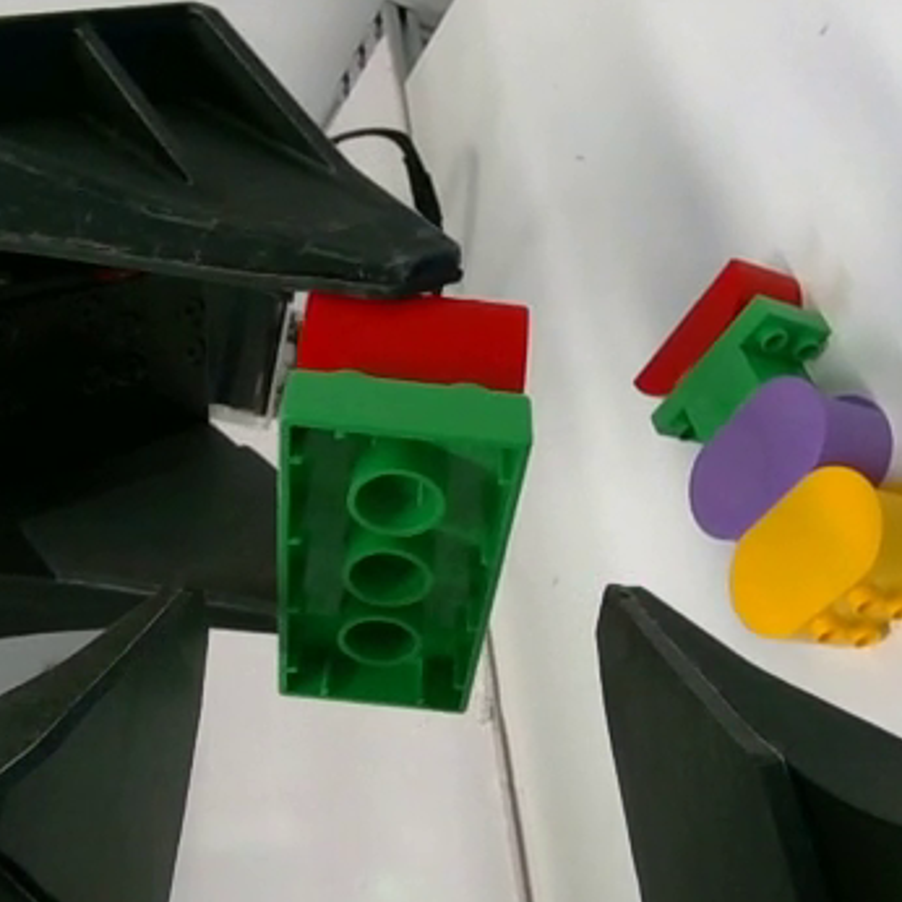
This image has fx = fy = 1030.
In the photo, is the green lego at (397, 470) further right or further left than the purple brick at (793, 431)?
left
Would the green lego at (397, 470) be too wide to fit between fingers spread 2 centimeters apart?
yes
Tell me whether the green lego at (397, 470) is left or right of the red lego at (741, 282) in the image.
left
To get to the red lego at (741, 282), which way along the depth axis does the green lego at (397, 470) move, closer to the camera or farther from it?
farther
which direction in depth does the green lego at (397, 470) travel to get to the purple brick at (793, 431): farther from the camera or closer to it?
farther
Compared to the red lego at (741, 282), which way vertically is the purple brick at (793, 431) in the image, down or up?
down
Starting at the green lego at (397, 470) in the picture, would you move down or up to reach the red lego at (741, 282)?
up
